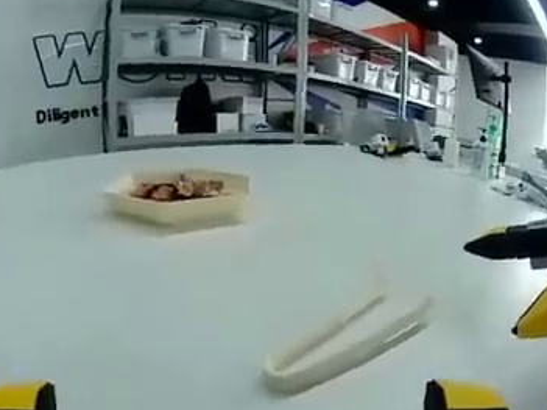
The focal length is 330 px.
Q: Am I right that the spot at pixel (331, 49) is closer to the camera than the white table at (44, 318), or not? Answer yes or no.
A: No
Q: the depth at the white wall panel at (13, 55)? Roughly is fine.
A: 168 cm
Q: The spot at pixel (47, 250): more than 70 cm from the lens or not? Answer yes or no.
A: No
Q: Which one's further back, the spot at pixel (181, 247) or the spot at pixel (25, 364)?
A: The spot at pixel (181, 247)
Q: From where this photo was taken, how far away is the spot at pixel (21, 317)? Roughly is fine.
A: 18 cm
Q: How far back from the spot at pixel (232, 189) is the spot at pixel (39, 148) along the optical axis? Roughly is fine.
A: 153 cm
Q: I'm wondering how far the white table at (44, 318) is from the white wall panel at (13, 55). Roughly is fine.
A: 260 cm
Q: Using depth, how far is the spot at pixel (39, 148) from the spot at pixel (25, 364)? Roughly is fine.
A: 256 cm
